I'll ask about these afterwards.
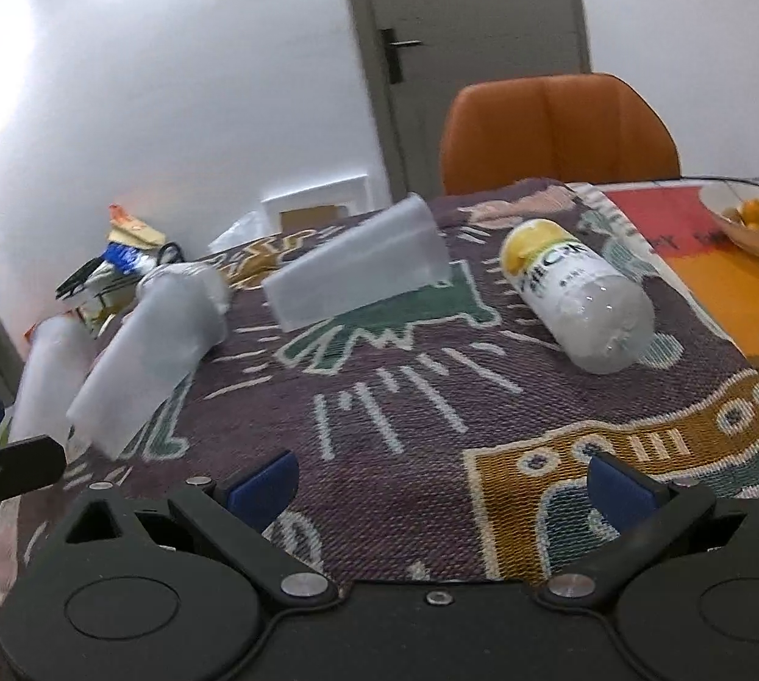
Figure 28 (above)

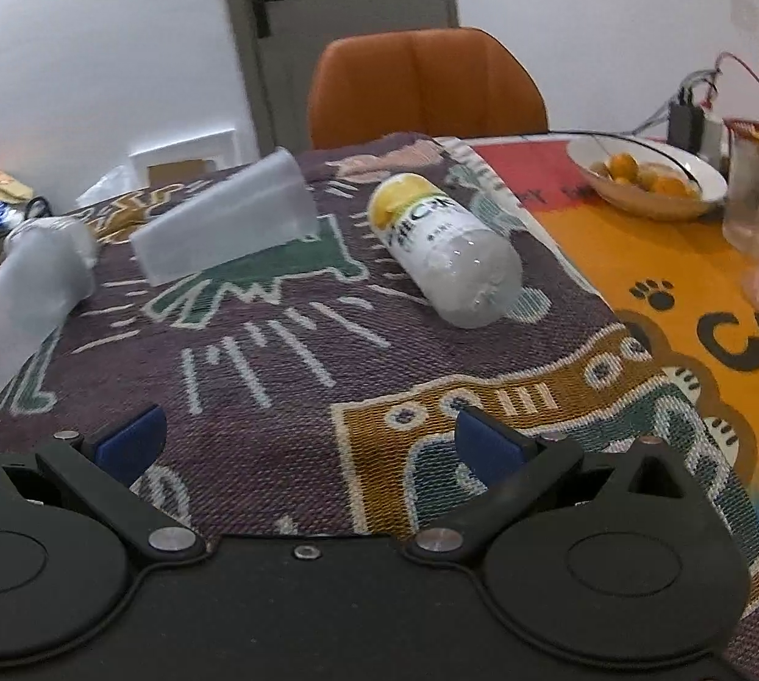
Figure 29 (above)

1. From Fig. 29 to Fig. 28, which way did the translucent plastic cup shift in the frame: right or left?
Right.
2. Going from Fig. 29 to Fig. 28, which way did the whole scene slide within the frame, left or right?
Right.
